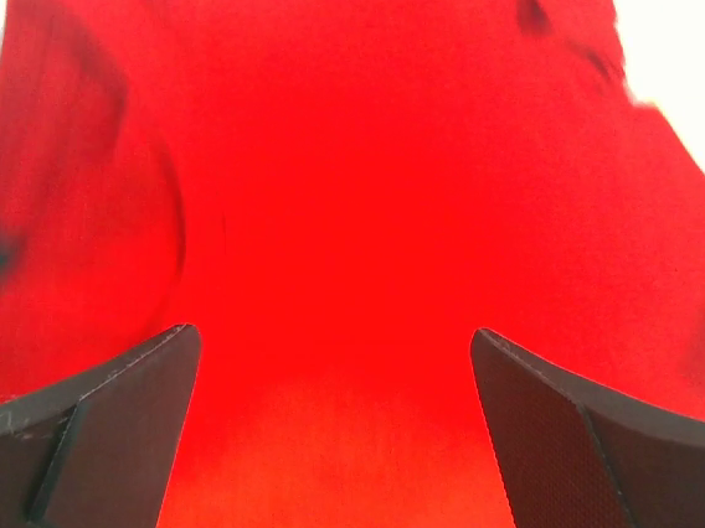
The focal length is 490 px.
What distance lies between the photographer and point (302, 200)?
219 millimetres

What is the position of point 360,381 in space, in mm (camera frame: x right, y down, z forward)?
(4, 61, 252)

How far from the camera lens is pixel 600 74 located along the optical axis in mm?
288

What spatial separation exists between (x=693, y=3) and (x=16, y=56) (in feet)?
1.211

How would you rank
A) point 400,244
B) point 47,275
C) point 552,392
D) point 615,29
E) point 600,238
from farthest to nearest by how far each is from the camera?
point 600,238, point 615,29, point 400,244, point 47,275, point 552,392

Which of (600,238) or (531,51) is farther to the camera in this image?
(600,238)

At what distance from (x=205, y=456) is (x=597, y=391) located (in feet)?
0.595

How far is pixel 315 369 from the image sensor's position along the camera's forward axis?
0.241 m

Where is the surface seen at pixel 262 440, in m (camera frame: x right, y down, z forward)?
(-0.044, 0.086, 0.232)

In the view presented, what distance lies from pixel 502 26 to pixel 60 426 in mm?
258

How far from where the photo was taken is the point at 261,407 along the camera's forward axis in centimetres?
23.0

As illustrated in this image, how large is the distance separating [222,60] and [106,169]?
62 mm

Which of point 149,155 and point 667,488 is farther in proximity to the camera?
point 149,155

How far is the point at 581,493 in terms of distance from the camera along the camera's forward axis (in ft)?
0.270

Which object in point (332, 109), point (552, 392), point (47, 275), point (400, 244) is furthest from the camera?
point (400, 244)

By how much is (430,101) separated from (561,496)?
0.194m

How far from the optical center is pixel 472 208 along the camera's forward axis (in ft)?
0.875

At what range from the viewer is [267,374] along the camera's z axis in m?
0.229

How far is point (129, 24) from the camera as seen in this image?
0.176 meters

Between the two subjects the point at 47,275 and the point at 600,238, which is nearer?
the point at 47,275

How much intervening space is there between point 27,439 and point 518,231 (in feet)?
0.862

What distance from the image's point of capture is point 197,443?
21.7 cm

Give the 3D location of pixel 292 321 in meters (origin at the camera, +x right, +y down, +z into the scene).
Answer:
(-0.029, 0.028, 0.231)
